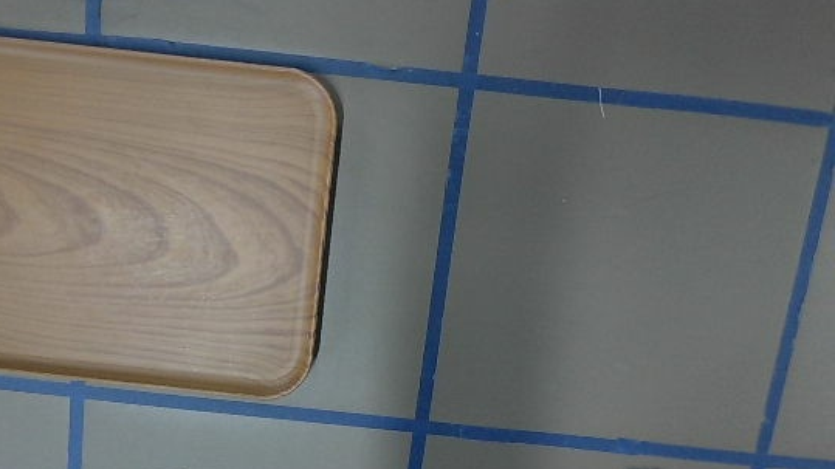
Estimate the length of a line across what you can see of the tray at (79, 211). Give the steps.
Actual size ≈ 22.4 cm
Edge pixels: (69, 374), (103, 49)
Apparent size = √((103 - 69)² + (374 - 49)²) = 327 px
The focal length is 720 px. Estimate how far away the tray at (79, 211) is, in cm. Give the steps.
Distance from the camera = focal length · actual size / apparent size = 720 · 22.4 / 327 = 49.3 cm
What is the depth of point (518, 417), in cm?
50.5
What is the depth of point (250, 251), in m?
0.483
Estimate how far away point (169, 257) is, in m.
0.485
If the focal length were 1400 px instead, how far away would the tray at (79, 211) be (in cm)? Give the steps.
Distance from the camera = focal length · actual size / apparent size = 1400 · 22.4 / 327 = 95.9 cm
